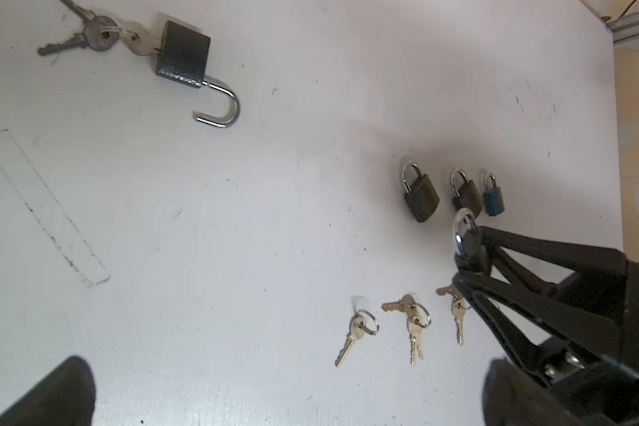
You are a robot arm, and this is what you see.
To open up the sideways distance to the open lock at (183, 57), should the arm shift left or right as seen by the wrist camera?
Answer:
Right.
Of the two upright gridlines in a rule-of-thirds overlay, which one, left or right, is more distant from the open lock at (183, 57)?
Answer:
Right.
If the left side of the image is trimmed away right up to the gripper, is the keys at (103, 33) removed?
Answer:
Yes.
